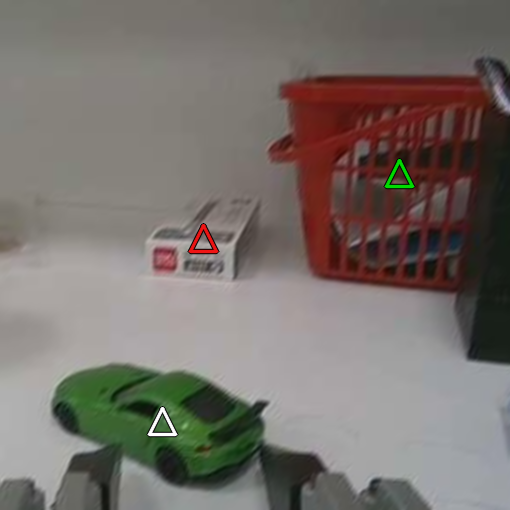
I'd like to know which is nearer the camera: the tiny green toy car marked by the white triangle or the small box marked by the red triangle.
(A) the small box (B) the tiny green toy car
(B) the tiny green toy car

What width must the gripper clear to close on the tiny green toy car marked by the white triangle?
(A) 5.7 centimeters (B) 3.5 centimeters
(B) 3.5 centimeters

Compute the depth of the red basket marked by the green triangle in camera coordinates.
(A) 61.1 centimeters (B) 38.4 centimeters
(B) 38.4 centimeters

